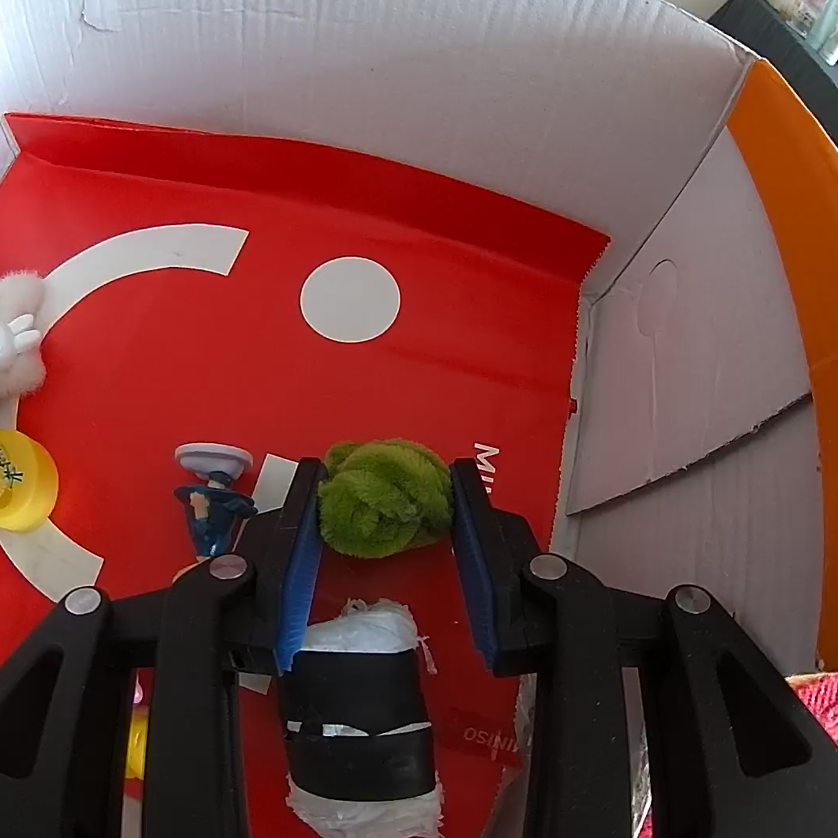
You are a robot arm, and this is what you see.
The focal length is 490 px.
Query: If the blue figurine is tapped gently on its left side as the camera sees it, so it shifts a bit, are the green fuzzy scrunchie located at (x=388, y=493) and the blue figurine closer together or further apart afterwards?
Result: Closer together
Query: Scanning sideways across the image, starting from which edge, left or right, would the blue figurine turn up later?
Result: Right
